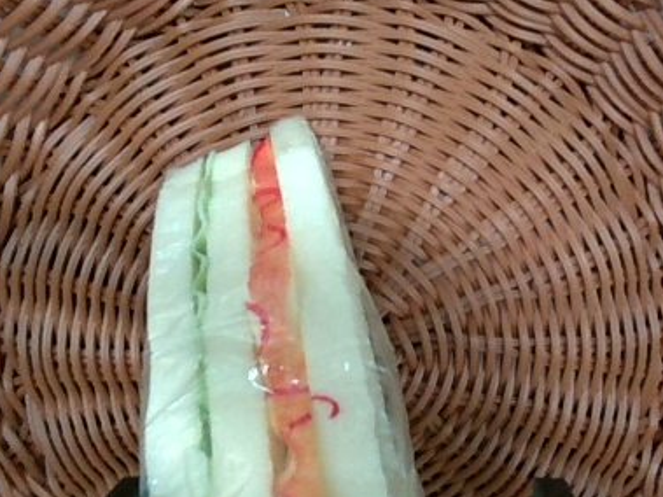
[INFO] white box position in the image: no white box visible
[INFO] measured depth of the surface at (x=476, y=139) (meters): 0.21
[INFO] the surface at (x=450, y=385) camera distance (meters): 0.21
